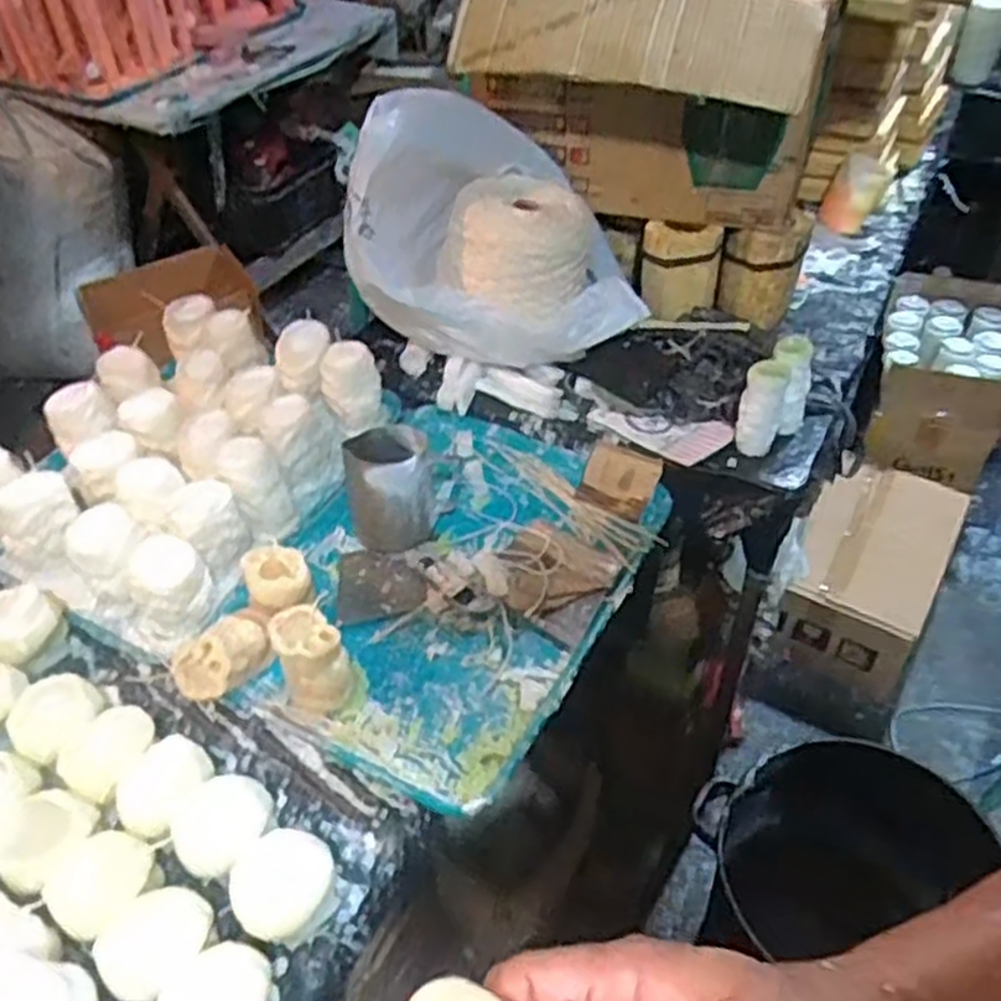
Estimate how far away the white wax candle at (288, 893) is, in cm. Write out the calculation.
Endpoints: (281, 828), (281, 944)
True size ≈ 9.0 cm
Size in pixels = 944 − 828 = 116 px
Focal length ≈ 880 px
Distance from the camera = focal length × true size / size in pixels = 880 × 9.0 / 116 = 68.3 cm
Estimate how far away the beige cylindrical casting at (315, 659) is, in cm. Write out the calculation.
Endpoints: (294, 606), (332, 713)
True size ≈ 10.5 cm
Size in pixels = √((332 − 294)² + (713 − 606)²) = 114 px
Distance from the camera = focal length × true size / size in pixels = 880 × 10.5 / 114 = 81.1 cm
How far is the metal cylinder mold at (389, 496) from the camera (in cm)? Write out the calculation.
Endpoints: (388, 424), (388, 553)
True size ≈ 13.8 cm
Size in pixels = 553 − 424 = 129 px
Distance from the camera = focal length × true size / size in pixels = 880 × 13.8 / 129 = 94.1 cm
